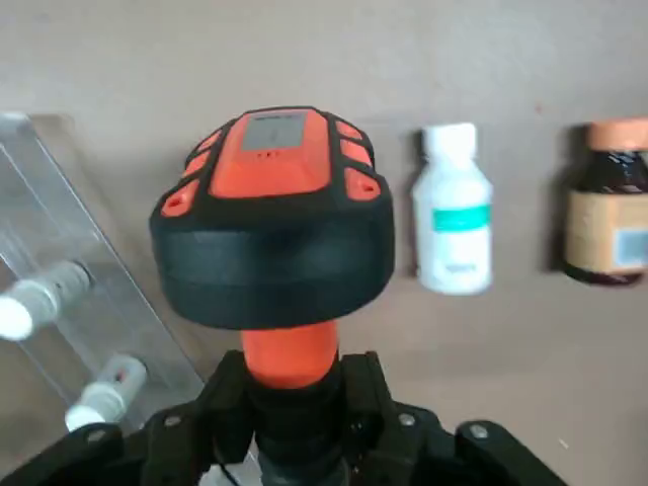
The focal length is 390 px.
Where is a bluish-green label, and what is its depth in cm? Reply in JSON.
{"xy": [473, 218], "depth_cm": 22.2}
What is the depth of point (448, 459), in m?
0.093
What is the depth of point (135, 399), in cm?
28.4
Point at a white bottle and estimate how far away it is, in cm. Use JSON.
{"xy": [453, 192], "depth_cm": 22.5}
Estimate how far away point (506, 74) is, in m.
0.236
